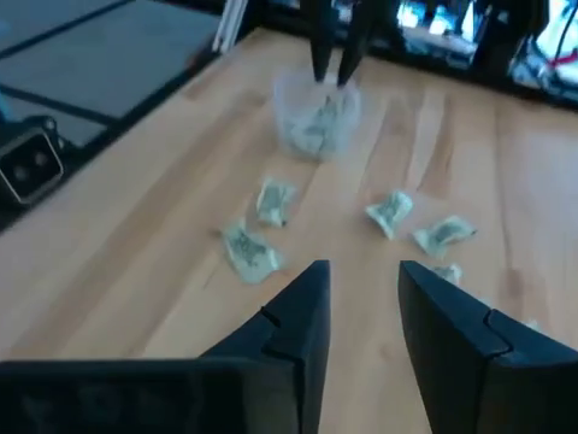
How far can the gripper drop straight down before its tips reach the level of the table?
~0.153 m
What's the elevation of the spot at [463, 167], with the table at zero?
~0.000 m
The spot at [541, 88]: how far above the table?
~0.019 m
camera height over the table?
~0.241 m
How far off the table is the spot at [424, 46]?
~0.026 m
